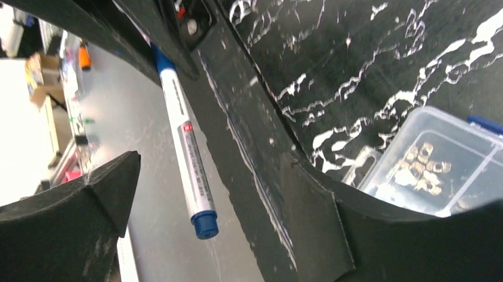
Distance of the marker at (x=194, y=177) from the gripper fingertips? 1.1 in
